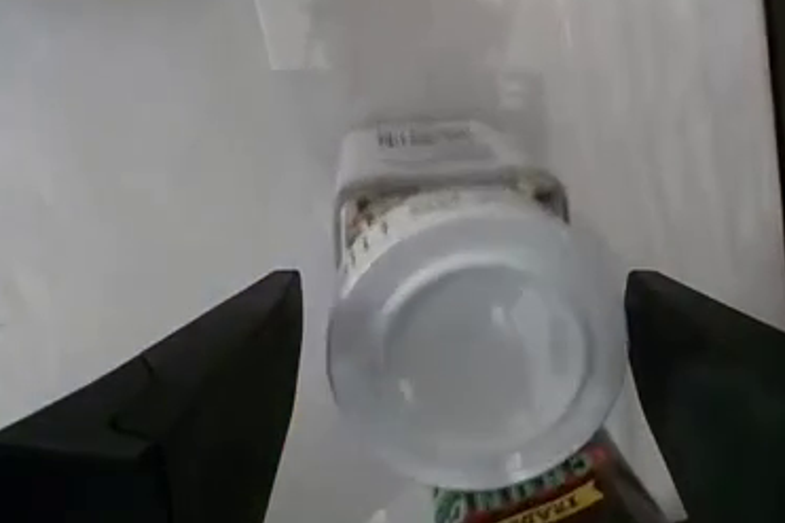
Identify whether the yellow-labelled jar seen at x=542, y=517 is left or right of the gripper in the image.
Right
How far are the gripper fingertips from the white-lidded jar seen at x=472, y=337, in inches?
0.3 in
